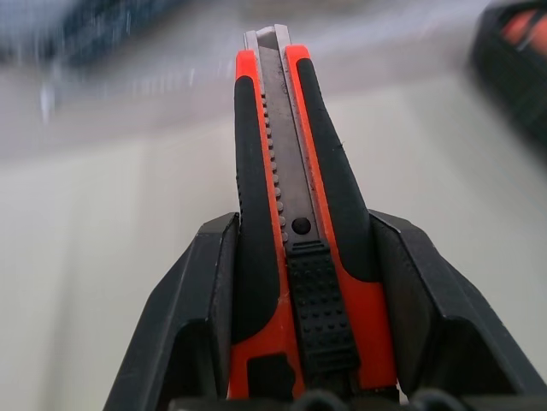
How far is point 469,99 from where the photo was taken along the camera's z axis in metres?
0.183

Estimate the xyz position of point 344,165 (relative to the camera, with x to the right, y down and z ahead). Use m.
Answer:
(0.021, -0.012, 0.098)

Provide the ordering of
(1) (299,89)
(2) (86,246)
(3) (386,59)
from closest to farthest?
1. (1) (299,89)
2. (2) (86,246)
3. (3) (386,59)

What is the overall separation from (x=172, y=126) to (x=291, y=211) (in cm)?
12.2

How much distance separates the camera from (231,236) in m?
0.082

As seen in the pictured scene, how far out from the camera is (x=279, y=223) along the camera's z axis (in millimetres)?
88

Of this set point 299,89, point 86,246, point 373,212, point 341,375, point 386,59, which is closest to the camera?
point 341,375

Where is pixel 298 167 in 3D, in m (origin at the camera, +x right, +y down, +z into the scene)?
(0.008, -0.012, 0.102)

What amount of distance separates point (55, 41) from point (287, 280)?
22.4cm

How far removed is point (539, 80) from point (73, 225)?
21.7cm

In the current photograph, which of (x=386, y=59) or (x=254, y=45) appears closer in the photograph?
(x=254, y=45)

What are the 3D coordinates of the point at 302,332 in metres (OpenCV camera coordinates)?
(0.007, 0.026, 0.072)

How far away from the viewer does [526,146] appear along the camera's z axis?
15.9 cm

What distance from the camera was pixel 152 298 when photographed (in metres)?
0.065

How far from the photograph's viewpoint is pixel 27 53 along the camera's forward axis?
0.224 meters

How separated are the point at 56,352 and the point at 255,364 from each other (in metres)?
0.086

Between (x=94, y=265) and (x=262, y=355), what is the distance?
0.316ft

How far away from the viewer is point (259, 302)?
0.249 feet

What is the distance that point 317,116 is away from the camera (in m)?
0.108

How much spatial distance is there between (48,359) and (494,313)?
0.133 metres

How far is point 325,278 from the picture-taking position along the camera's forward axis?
79 millimetres

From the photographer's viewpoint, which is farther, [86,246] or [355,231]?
[86,246]

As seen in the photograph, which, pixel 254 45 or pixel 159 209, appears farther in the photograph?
pixel 159 209
